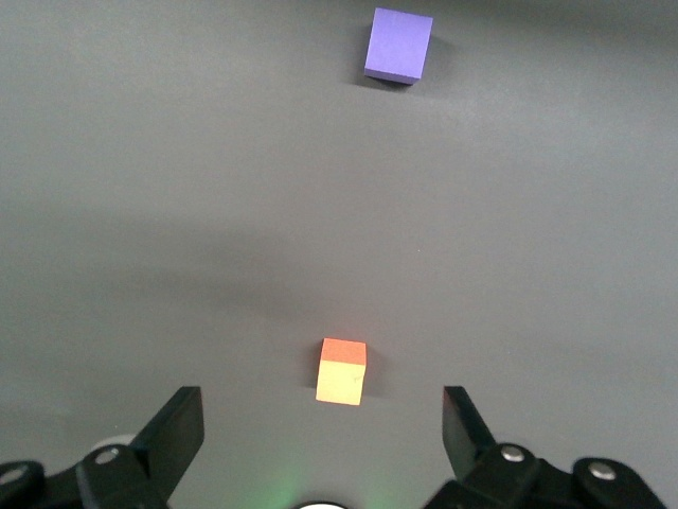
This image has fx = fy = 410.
Query: the depth at the purple block at column 399, row 45? Give it in cm.
Result: I'd say 42.9 centimetres.
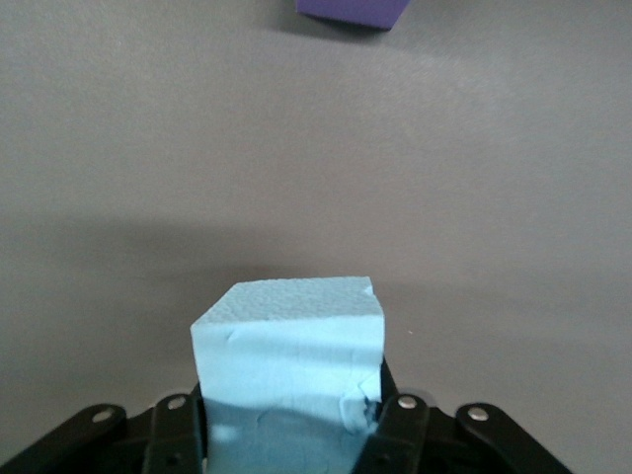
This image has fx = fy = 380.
Query: the depth at the point at column 192, row 108? Give it in cm.
Result: I'd say 24.8 centimetres.
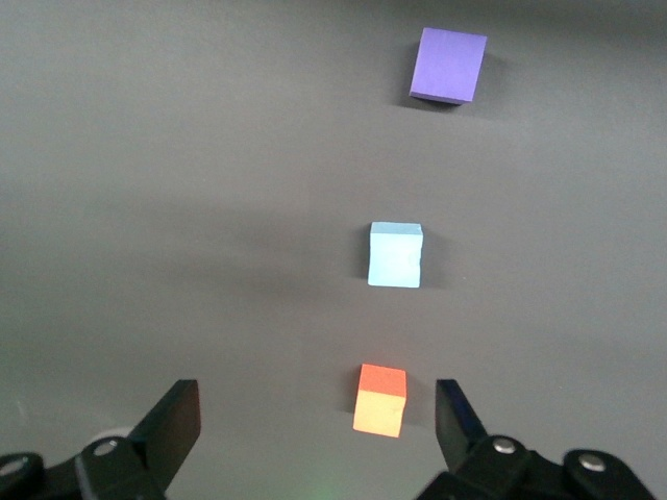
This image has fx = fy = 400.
Query: the depth at the blue block at column 395, row 254? Give it in cm.
Result: I'd say 45.1 centimetres.
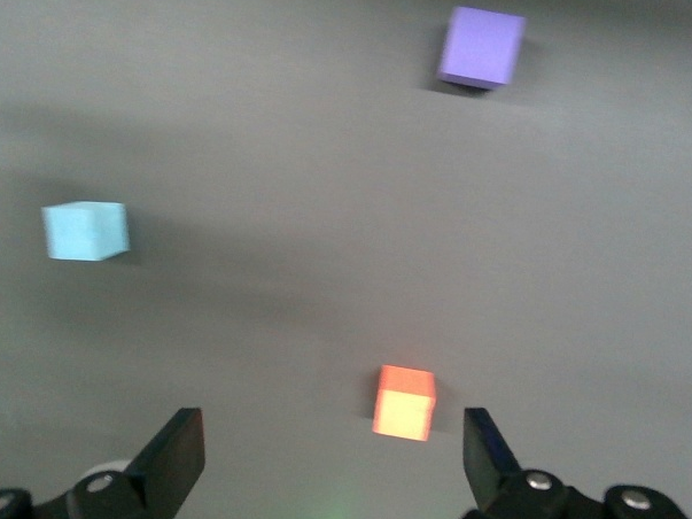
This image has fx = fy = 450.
Query: the depth at the orange block at column 404, row 401? Give it in cm.
Result: I'd say 52.7 centimetres.
